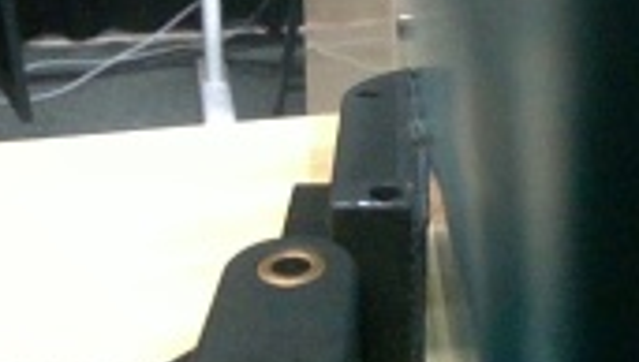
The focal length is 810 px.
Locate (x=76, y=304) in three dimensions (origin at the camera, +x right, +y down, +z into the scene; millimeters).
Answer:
(-88, 44, 311)

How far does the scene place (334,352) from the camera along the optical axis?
0.070 m

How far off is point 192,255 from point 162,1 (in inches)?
69.52

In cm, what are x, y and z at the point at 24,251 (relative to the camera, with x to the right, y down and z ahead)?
(-11.7, 2.8, 34.0)

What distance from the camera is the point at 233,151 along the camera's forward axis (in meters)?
0.410

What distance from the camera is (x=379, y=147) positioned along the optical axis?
10.2cm

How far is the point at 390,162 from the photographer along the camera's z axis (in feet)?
0.321

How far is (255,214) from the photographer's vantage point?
361 mm

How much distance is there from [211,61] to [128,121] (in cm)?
23.4

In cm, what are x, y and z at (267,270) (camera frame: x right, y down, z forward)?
(-0.5, 0.9, 8.2)

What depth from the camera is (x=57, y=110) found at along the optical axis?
1.764 metres

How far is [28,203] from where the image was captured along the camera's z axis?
371 mm

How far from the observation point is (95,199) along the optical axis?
1.221 ft

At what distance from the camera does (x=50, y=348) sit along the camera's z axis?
0.290 m
